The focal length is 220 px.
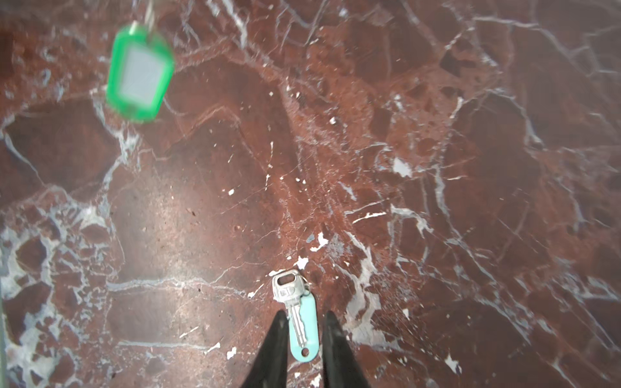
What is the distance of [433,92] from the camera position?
228 mm

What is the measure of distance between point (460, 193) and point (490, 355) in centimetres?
12.9

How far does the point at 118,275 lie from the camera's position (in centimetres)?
17.1

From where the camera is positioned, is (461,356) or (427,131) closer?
(461,356)

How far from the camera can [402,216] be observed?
0.20 m

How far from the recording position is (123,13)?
219mm

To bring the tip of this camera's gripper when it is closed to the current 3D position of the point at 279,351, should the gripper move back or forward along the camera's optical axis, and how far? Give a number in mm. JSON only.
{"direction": "back", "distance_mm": 25}

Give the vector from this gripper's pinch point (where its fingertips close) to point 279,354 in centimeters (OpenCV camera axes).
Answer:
(-0.6, -0.4, -2.6)

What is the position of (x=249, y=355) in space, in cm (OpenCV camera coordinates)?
(-4.0, 11.4, 16.7)

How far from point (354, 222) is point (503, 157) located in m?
0.17

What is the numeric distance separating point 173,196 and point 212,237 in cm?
4.7

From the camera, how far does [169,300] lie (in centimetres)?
17.0

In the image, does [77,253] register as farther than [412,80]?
No

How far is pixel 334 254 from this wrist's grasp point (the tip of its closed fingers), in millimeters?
97

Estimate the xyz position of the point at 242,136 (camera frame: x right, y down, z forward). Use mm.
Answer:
(-56, -51, 202)

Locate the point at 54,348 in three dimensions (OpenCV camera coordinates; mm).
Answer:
(-180, 104, 158)

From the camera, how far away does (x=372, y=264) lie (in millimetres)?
188

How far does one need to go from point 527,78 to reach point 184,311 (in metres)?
0.40

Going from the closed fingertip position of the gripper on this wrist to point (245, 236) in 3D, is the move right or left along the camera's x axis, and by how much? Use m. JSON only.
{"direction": "left", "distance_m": 0.047}

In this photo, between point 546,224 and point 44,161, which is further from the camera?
point 546,224

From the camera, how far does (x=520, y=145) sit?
22.3 cm

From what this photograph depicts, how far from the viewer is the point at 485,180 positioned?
0.21m

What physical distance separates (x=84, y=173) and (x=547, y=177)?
430 mm

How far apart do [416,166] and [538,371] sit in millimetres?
186

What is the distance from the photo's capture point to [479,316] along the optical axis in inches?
7.31
